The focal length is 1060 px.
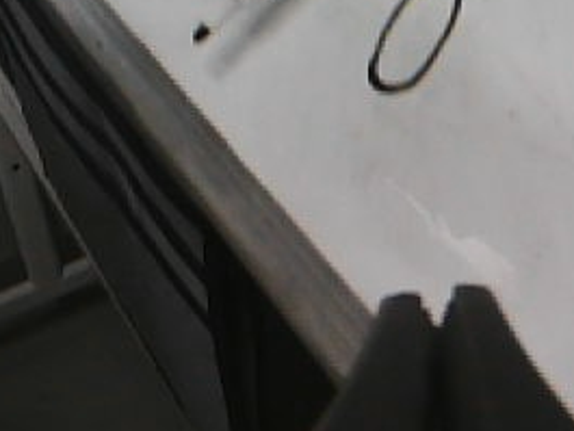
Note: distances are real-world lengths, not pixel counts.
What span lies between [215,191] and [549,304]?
0.122 m

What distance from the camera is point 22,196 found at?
4.023ft

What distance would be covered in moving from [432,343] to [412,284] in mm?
205

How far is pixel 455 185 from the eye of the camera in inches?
11.96

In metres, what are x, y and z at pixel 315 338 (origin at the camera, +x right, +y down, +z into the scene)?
(0.008, 0.034, 0.308)

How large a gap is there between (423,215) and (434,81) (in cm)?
4.2

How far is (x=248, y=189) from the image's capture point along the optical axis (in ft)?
1.134

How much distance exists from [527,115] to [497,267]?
0.144ft

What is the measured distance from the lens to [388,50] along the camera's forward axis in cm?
33.3

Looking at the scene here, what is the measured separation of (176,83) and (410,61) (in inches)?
3.98

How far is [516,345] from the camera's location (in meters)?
0.096

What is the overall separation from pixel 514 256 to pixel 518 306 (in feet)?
0.045

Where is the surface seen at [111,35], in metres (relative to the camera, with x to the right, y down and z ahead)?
(-0.068, -0.070, 0.421)

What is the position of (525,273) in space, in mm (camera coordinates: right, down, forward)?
(64, 16, 283)

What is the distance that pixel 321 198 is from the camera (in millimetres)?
334

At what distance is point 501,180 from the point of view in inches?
11.58

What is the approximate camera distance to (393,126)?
1.059ft

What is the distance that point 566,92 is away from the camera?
28.7 cm
